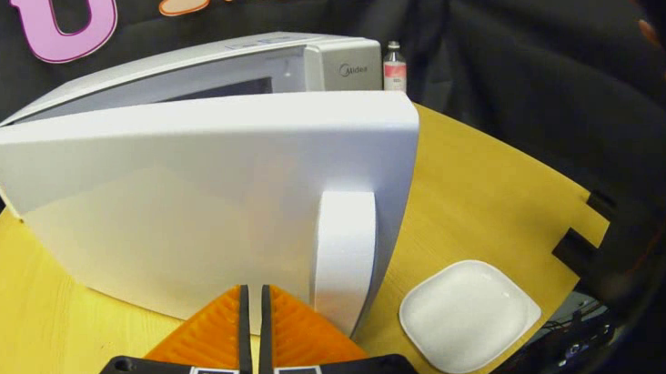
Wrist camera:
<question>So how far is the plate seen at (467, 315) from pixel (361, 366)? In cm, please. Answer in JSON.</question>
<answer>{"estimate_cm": 23.7}</answer>
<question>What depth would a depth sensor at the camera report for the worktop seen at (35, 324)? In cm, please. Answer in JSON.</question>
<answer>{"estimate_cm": 17.0}</answer>
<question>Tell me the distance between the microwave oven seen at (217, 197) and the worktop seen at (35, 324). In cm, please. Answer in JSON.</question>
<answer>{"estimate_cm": 35.0}</answer>
